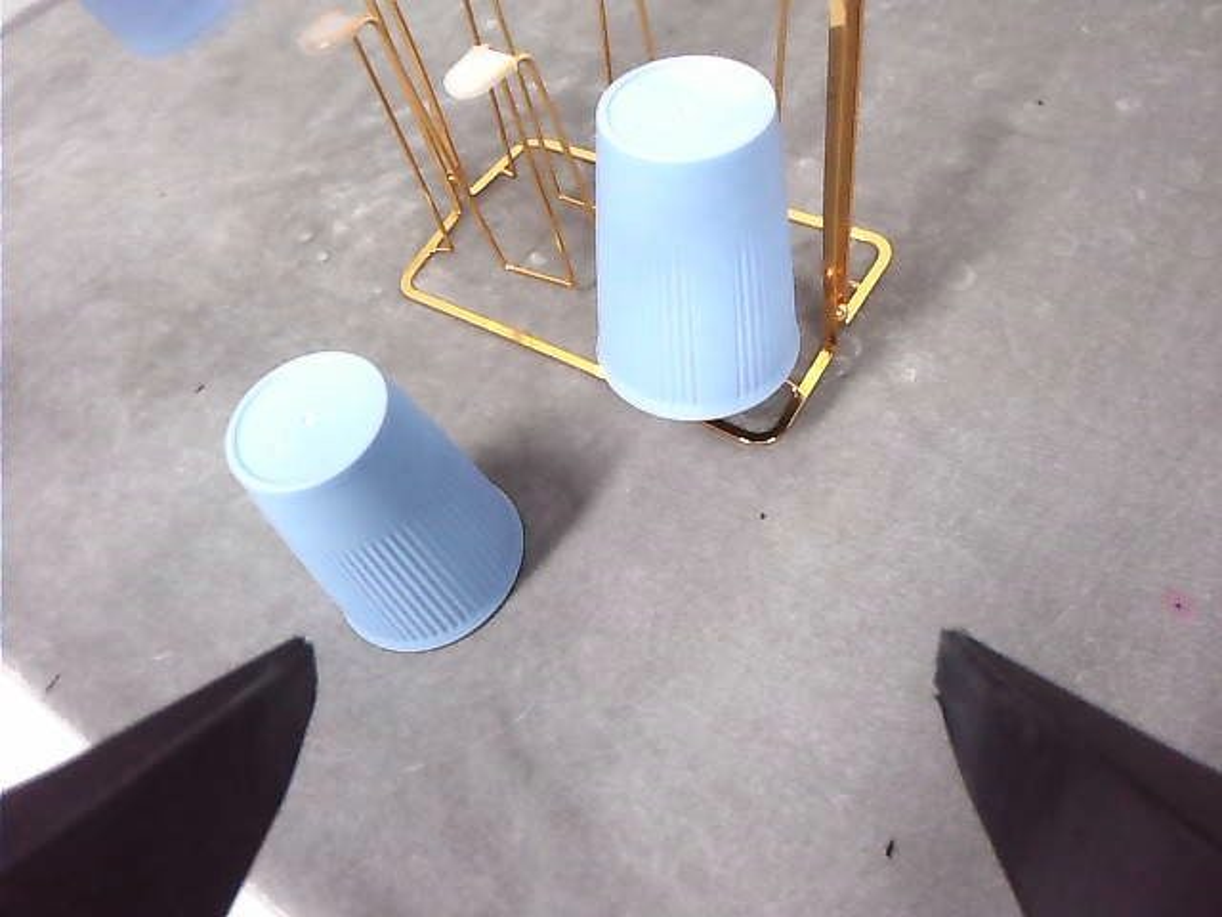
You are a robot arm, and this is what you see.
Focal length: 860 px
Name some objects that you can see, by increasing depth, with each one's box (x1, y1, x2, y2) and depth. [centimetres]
light blue plastic cup: [596, 55, 800, 420], 29.2 cm
light blue plastic cup: [225, 352, 523, 651], 30.0 cm
gold metal cup rack: [300, 0, 892, 443], 51.8 cm

